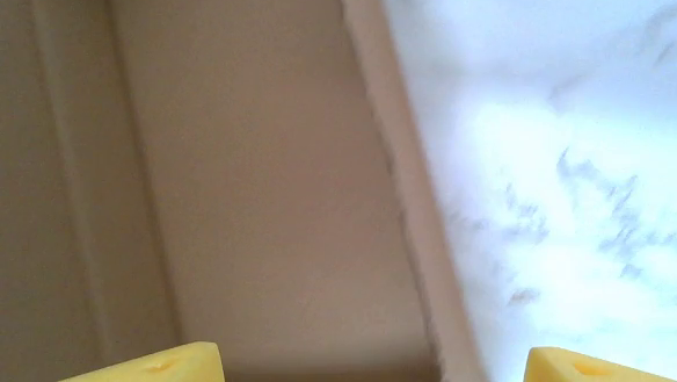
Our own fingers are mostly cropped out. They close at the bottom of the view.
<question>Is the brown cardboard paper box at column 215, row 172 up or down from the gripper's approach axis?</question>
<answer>down</answer>
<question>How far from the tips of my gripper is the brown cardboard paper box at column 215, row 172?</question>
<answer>approx. 18.4 centimetres</answer>
